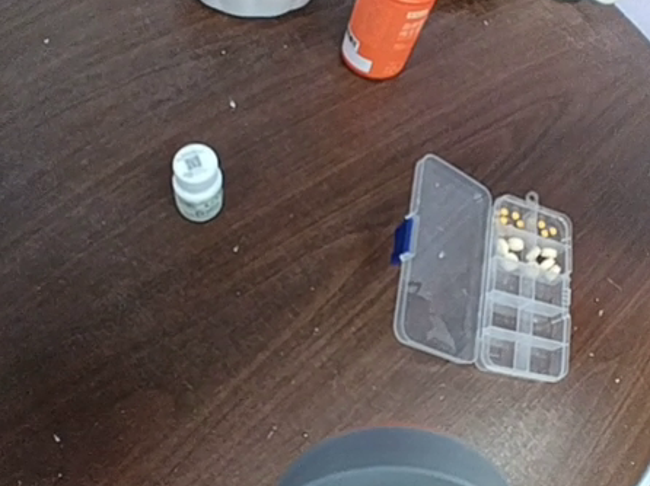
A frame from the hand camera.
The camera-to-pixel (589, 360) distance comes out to 31.6 cm.
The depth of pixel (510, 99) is 39.9 cm.
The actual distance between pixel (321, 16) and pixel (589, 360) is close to 35.5 cm.
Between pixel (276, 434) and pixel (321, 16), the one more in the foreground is pixel (276, 434).
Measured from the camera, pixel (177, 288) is 29.1 cm away.
